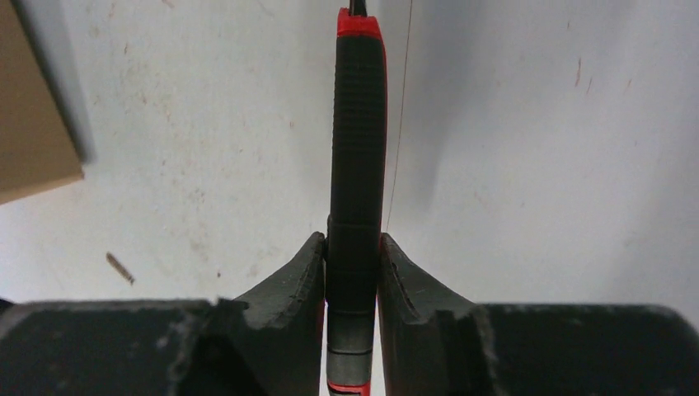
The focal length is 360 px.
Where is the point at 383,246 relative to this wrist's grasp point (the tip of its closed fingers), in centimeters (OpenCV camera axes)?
(1.2, -0.1, -2.5)

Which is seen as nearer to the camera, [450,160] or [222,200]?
[450,160]

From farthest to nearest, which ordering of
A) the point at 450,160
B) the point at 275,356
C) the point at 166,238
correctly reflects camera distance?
the point at 166,238, the point at 450,160, the point at 275,356

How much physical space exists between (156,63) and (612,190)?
22.8 cm

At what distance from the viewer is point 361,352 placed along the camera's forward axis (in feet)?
0.38

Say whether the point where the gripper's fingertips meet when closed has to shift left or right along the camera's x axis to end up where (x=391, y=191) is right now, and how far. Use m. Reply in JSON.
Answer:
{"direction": "right", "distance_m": 0.020}

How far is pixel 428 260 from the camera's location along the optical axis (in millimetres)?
183

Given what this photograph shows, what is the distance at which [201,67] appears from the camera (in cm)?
18.0

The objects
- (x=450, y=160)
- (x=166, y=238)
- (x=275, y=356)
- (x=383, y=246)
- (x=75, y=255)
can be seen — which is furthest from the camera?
(x=75, y=255)

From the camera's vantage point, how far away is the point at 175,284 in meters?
0.24

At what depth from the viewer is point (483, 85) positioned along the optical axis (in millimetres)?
148

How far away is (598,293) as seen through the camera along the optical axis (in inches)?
6.46

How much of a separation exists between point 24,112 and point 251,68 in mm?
135

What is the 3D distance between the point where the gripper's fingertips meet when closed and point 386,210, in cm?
3.7

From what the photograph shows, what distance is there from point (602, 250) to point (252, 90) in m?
0.18

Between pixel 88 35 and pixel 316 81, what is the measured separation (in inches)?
5.29

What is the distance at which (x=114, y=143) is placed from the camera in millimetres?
213

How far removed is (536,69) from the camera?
5.54 inches

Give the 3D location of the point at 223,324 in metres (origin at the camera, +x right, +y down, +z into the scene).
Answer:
(-0.015, 0.014, 0.040)

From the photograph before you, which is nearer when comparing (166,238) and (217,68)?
(217,68)

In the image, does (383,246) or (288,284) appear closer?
(288,284)

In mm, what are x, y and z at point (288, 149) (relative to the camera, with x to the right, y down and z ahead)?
(-33, -25, 183)

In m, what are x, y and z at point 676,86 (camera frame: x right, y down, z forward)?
(0.120, -0.042, 0.130)

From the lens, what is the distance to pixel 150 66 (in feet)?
0.62

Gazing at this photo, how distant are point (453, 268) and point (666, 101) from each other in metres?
0.11

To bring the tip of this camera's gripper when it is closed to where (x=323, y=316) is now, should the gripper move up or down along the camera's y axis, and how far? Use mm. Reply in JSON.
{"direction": "down", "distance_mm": 25}

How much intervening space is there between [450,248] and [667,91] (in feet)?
0.35
